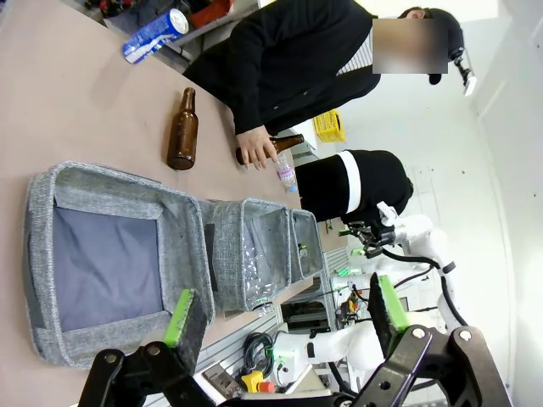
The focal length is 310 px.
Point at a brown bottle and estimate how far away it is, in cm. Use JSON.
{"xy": [181, 150], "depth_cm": 54.5}
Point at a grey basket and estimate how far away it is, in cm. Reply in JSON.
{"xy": [80, 188], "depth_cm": 35.6}
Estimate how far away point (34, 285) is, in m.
0.25
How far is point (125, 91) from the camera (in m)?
0.48
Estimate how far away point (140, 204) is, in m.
0.47
